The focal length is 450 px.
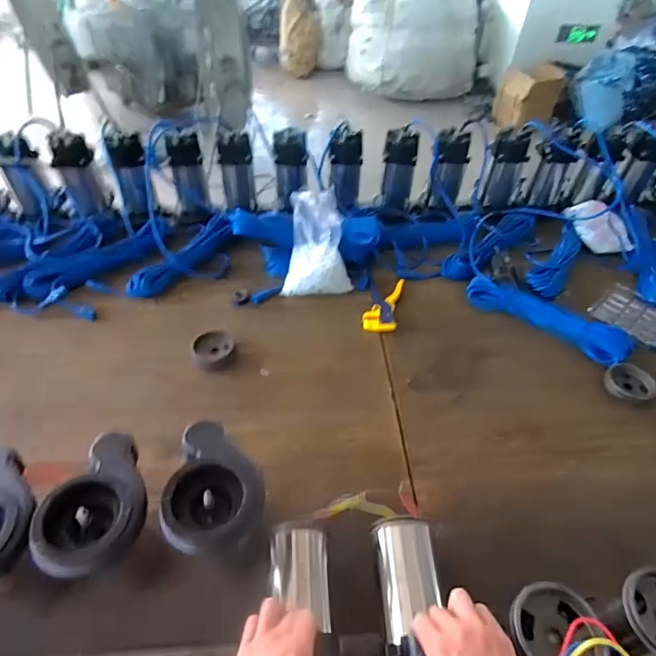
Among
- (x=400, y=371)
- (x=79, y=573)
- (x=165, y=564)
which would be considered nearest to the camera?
(x=79, y=573)

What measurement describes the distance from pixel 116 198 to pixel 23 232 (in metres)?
0.25

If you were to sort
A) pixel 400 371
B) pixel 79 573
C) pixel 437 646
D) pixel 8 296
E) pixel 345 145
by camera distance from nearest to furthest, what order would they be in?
pixel 437 646
pixel 79 573
pixel 400 371
pixel 8 296
pixel 345 145

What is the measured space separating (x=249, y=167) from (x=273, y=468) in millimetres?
791

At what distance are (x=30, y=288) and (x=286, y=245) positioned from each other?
59.8cm

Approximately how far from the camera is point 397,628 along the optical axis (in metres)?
0.55

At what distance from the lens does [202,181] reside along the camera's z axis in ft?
4.03

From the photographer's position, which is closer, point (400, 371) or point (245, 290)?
point (400, 371)

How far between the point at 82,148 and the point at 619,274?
140.6 centimetres

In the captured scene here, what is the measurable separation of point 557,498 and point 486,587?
204mm

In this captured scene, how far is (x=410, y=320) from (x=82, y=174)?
935mm

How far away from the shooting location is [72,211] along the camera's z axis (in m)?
1.27

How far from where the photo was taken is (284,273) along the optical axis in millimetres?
1123

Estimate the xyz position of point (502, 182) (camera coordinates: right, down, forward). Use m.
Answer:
(0.496, -0.416, 1.293)

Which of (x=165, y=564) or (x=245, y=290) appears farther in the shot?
(x=245, y=290)

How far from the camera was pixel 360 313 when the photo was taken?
1036 millimetres

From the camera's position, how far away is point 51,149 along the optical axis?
1.19 metres

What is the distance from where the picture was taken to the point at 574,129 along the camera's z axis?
121.2 cm

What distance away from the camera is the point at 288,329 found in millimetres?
1005

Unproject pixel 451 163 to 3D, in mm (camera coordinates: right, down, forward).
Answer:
(337, -450, 1242)

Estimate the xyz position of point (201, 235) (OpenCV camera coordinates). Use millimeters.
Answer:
(-332, -242, 1194)

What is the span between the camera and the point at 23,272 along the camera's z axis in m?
1.05

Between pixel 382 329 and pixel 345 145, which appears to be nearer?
pixel 382 329
